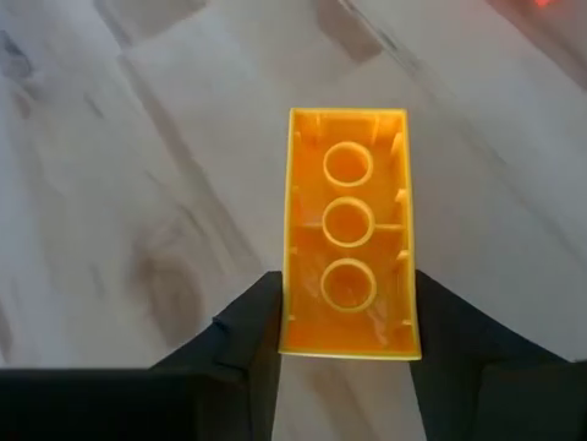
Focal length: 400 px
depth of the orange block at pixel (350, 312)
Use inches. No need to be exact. 4
